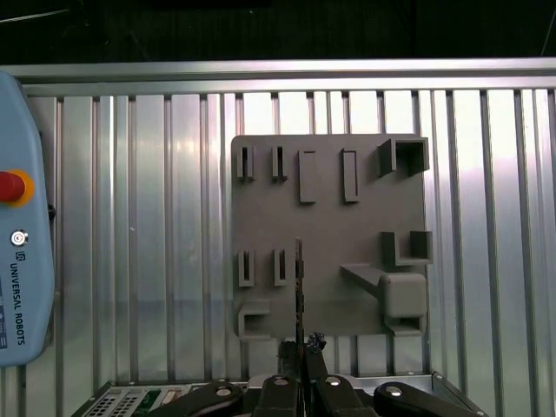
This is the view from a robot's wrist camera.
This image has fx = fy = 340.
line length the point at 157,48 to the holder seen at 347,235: 109.8 cm
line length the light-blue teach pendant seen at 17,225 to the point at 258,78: 29.0 cm
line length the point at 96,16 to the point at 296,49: 69.4 cm
